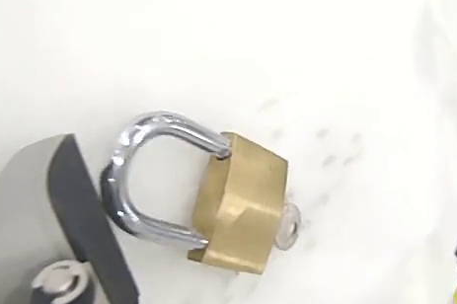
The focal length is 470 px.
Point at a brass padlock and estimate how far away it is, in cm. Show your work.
Pixel: (242, 215)
Opposite edges: (182, 246), (230, 133)
Size in the image = sqrt((230 - 182)^2 + (246 - 133)^2) = 123 px
Physical size: about 4.2 cm
Depth = focal length * physical size / size in the image = 470 * 4.2 / 123 = 16.0 cm
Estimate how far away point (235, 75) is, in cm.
17.4
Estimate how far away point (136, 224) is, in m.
0.140
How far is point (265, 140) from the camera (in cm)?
18.8
